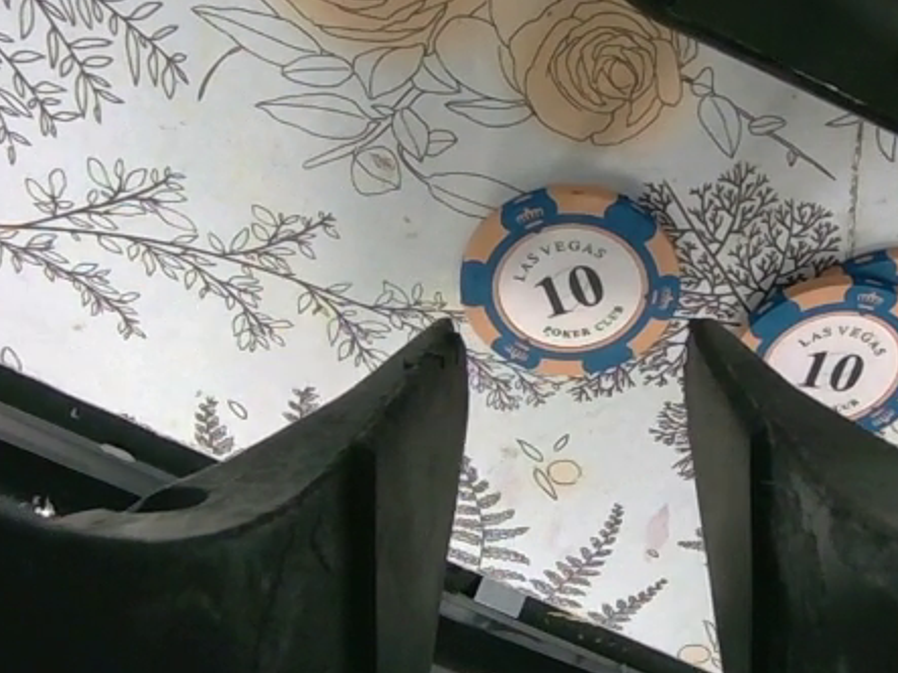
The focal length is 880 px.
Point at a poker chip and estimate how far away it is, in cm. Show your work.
Location: (568, 278)
Opposite edges: (461, 281), (680, 281)
Size in pixels = 680 - 461 = 219 px
Actual size ~ 4.0 cm
Depth = focal length * actual size / size in pixels = 880 * 4.0 / 219 = 16.1 cm
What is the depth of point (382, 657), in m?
0.091
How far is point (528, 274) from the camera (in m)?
0.159
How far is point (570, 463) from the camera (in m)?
0.185
